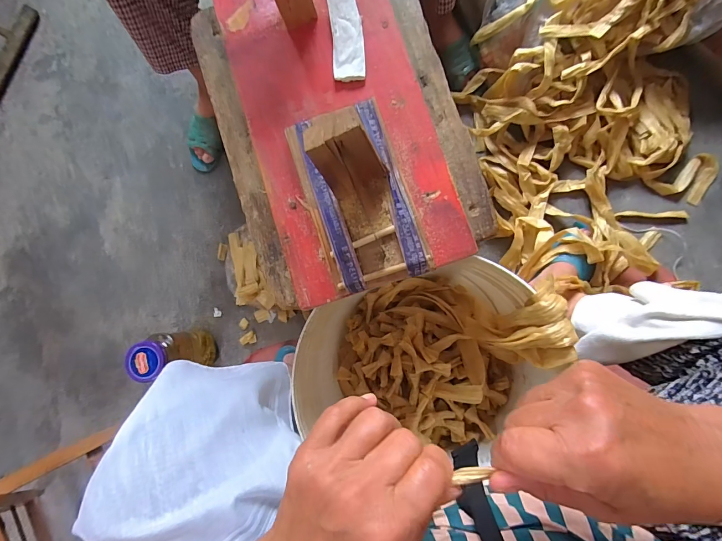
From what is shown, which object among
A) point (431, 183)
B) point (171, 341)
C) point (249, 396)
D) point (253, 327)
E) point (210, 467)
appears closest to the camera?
point (431, 183)

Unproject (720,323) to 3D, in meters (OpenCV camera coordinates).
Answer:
(0.374, 0.055, 0.364)

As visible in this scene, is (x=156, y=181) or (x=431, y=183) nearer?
(x=431, y=183)

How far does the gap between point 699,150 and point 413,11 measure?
714mm

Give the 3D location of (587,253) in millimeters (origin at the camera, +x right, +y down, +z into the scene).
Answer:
(417, -31, 649)

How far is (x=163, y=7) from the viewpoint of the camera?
0.59 metres

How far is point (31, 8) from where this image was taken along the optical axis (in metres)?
0.96

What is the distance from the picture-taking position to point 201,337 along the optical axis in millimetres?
773

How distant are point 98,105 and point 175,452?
95.8 cm

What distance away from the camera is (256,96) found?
35.3 cm

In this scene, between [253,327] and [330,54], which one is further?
[253,327]

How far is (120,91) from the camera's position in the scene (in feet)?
2.97

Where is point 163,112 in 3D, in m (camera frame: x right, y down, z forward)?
(-0.483, -0.388, 0.878)

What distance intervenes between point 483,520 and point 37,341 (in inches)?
40.87

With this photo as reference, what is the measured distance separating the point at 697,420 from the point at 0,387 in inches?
49.47

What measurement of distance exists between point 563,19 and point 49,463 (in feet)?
4.13

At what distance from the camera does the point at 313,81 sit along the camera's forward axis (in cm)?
34.7

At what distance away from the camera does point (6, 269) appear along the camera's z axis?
0.90m

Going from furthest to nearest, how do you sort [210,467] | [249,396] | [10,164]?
[10,164], [249,396], [210,467]

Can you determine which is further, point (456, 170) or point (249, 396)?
point (249, 396)

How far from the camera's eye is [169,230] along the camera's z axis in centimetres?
84.8

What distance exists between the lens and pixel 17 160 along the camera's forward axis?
3.032 ft

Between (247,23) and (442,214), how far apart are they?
278mm
